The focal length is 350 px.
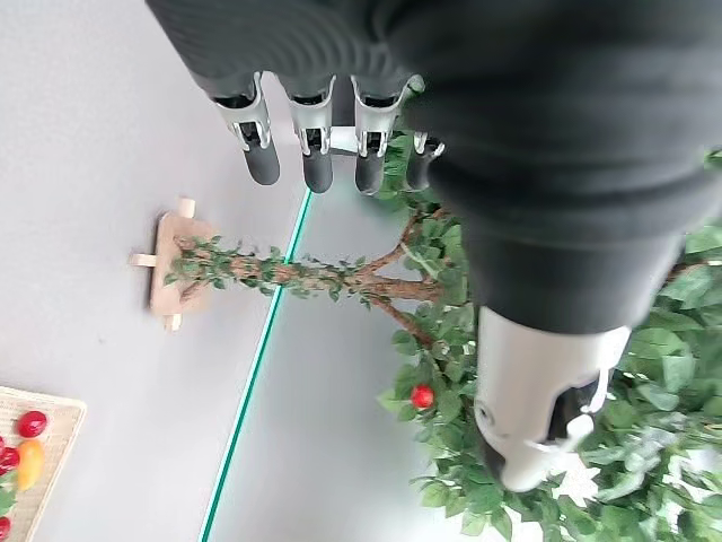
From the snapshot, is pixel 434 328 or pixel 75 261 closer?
pixel 75 261

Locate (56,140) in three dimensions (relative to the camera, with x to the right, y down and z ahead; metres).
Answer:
(-0.479, -0.237, 0.537)

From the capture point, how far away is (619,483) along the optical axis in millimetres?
477

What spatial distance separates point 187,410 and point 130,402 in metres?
0.246

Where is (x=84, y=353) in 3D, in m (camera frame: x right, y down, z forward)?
(-0.478, 0.098, 0.592)

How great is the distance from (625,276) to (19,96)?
0.731m

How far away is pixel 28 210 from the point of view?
498 millimetres

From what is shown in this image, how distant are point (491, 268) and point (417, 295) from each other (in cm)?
69.1

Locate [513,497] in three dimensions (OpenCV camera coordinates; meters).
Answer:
(0.248, 0.348, 0.613)

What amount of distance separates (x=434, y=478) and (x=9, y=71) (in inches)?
36.84

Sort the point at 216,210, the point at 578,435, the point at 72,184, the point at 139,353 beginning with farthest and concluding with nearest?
the point at 216,210, the point at 139,353, the point at 72,184, the point at 578,435

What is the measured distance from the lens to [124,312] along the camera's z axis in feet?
2.221

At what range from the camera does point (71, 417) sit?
1.779 feet

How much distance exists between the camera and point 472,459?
2.185 ft

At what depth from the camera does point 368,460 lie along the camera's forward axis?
1200mm

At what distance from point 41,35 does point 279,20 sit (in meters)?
0.716

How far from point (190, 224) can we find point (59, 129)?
0.303m

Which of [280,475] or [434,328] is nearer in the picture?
[434,328]

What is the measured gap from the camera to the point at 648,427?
0.463 metres

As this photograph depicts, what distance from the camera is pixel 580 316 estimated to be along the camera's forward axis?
0.228 feet

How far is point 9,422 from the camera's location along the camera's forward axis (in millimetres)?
462

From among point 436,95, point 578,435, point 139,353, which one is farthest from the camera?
point 139,353
